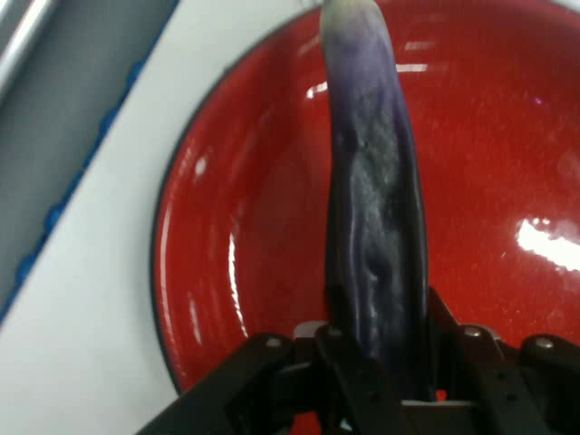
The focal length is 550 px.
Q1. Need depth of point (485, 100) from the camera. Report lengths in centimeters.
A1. I'd estimate 27.4 centimeters.

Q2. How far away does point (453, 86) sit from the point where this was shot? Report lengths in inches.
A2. Roughly 10.9 inches.

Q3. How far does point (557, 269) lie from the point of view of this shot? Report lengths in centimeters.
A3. It's about 25.9 centimeters away.

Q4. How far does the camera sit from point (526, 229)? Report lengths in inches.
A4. Approximately 10.4 inches.

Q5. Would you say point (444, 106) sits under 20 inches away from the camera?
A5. yes

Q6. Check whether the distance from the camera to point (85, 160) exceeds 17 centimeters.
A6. yes

